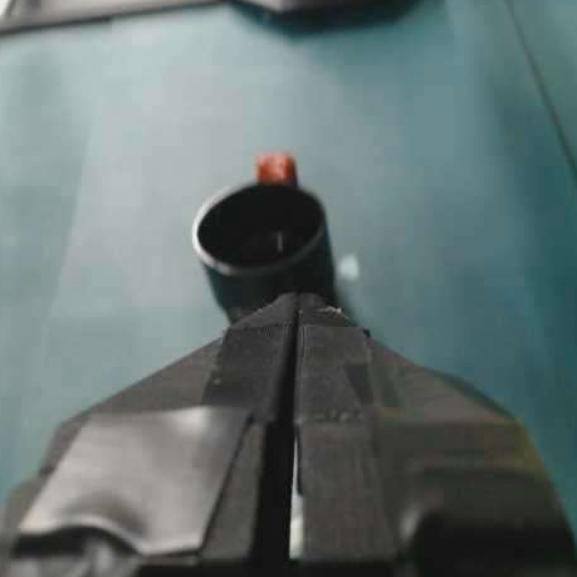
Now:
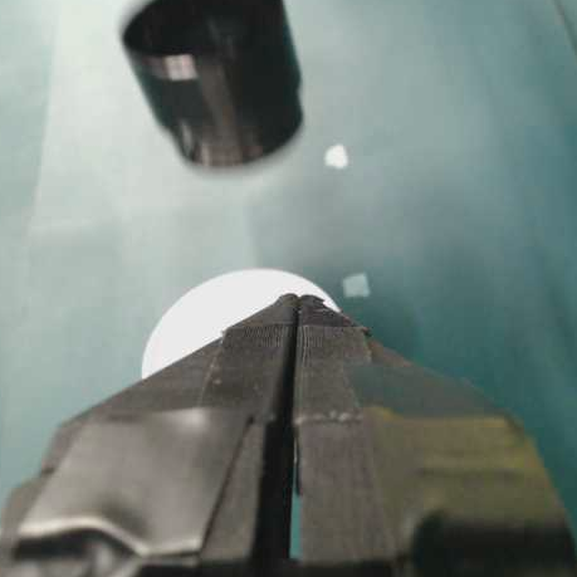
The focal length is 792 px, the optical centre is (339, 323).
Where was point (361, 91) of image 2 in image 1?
[373, 205]
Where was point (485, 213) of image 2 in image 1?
[485, 326]
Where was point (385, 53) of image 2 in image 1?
[396, 172]
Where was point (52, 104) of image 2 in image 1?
[80, 197]
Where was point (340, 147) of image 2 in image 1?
[353, 257]
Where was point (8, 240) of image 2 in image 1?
[28, 321]
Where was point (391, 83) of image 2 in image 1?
[401, 200]
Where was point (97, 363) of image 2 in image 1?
hidden
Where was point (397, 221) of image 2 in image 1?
[402, 329]
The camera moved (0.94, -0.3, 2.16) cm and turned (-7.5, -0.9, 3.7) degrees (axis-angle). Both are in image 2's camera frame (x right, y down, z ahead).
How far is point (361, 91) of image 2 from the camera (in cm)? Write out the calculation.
Match in image 1: (373, 205)
Lens distortion: small
Without the rotation = (373, 205) rotated by (7.5, 0.9, -3.7) degrees = (375, 94)
Parallax in x = 375 - 361 = 14 px
Pixels from centre = 375 - 339 = 36 px
Depth = (focal length · move right - pixels from centre · move ahead) / parallax = (792 · 0.94 - 36 · 2.16) / 14 = (744.48 - 77.76) / 14 = 666.72 / 14 = 47.6 cm
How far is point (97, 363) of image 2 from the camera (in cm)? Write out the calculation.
Match in image 1: hidden, so can't triangulate
Depth by eye ≈ 40.3 cm
